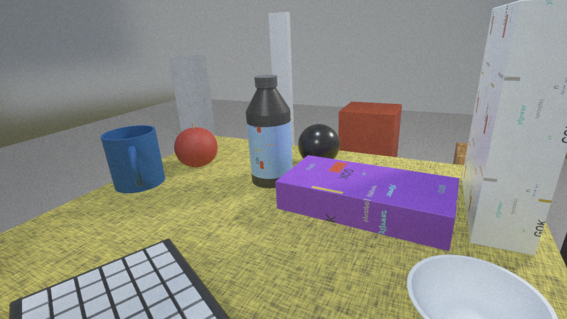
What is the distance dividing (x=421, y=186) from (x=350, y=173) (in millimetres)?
82

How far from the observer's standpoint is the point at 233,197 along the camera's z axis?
0.426m

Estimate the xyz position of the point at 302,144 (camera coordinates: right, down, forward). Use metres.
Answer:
(0.029, -0.023, 0.488)

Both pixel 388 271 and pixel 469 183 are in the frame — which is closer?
pixel 388 271

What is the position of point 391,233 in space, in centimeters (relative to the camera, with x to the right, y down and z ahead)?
(11.2, 7.7, 32.9)

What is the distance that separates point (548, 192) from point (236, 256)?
0.934ft

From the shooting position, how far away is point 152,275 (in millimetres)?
270

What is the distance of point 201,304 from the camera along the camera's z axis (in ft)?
0.783

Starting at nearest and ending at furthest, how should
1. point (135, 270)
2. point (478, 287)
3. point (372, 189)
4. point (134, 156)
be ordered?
point (478, 287) < point (135, 270) < point (372, 189) < point (134, 156)

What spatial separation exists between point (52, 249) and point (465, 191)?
478mm

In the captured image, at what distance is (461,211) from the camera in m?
0.370

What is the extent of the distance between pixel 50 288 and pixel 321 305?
22.6 cm

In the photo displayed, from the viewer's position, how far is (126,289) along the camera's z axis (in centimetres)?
25.6

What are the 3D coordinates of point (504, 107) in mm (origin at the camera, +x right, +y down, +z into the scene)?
(183, -43, 262)

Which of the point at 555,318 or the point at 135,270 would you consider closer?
the point at 555,318

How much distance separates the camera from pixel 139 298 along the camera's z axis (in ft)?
0.823

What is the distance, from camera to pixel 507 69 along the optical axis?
253 mm

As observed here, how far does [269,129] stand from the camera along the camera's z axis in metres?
0.414

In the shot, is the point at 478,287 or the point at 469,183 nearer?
the point at 478,287

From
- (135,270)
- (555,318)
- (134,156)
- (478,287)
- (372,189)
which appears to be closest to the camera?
(555,318)

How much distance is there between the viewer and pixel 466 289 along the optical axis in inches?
9.97

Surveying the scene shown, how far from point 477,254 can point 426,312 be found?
0.347 ft

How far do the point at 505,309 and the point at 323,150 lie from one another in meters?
0.290
